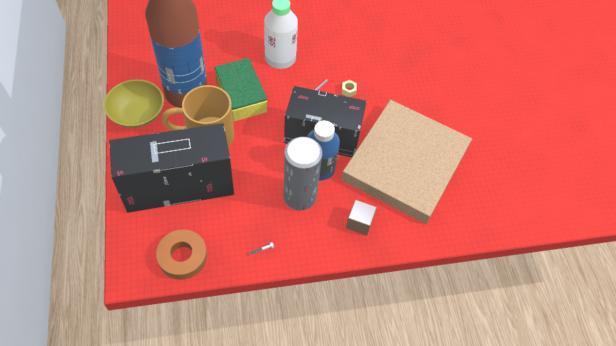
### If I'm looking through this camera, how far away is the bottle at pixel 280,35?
The distance between the lens and the bottle at pixel 280,35 is 102.1 cm.

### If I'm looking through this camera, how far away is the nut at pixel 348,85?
The distance between the lens and the nut at pixel 348,85 is 107.4 cm.

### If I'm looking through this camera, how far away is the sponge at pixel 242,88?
The distance between the lens and the sponge at pixel 242,88 is 101.5 cm.

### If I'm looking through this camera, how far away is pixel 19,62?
The distance between the lens and pixel 19,62 is 143.8 cm.

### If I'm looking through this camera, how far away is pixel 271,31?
The distance between the lens and pixel 271,31 is 101.8 cm.

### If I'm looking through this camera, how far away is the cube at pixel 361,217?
The distance between the lens and the cube at pixel 361,217 is 90.3 cm.

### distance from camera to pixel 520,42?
Along the camera's viewing axis, pixel 520,42 is 115.8 cm out.

